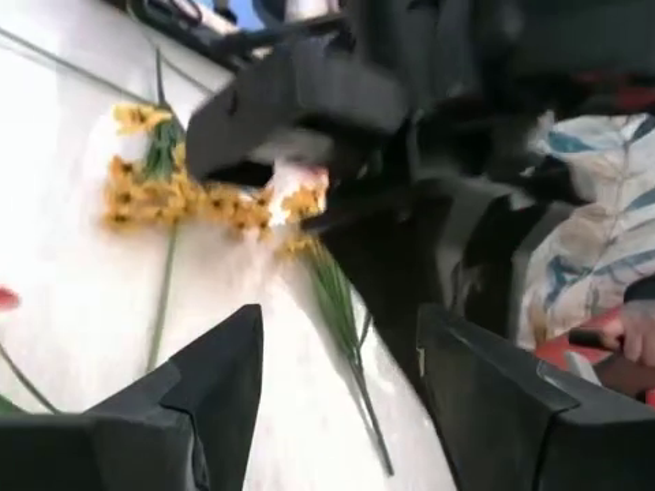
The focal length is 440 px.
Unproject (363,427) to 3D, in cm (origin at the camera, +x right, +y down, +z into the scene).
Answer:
(3.3, 17.1, 41.5)

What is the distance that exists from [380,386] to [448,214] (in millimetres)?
367

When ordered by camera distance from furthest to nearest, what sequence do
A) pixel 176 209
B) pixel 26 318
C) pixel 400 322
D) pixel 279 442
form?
pixel 176 209
pixel 279 442
pixel 26 318
pixel 400 322

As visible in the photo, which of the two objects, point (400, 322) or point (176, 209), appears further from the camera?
point (176, 209)

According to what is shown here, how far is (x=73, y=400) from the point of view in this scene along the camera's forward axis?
25.6 centimetres

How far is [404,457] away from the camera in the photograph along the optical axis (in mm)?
429

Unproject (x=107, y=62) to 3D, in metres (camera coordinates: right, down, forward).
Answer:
(-0.253, -0.211, 0.492)

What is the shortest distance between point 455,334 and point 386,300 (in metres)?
0.071

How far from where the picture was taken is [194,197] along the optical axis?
0.393 meters

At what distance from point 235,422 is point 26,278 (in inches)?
10.83

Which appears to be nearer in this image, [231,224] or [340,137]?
[340,137]

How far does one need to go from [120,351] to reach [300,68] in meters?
0.264

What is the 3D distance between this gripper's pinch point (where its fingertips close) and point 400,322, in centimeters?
5.4

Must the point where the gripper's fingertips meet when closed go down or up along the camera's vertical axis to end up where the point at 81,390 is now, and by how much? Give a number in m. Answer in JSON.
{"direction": "down", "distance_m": 0.070}

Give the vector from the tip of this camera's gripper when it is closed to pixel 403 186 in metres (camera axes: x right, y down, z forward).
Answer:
(0.020, -0.038, 0.028)

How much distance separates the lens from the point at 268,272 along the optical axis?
45.9cm

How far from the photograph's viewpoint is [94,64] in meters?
0.473

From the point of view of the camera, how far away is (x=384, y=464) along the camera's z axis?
40.5 centimetres

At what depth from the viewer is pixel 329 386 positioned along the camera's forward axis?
0.418m

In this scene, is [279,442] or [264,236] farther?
[264,236]

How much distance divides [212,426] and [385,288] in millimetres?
100

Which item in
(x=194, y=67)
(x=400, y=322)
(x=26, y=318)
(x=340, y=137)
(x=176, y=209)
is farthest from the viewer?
(x=194, y=67)

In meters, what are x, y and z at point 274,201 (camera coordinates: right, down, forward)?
(-0.063, -0.053, 0.526)

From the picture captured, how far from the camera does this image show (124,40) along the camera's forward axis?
0.544 metres

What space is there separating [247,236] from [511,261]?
32.8 cm

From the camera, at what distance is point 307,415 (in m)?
0.378

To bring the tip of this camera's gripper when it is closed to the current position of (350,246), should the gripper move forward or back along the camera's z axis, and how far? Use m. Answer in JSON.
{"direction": "forward", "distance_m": 0.049}
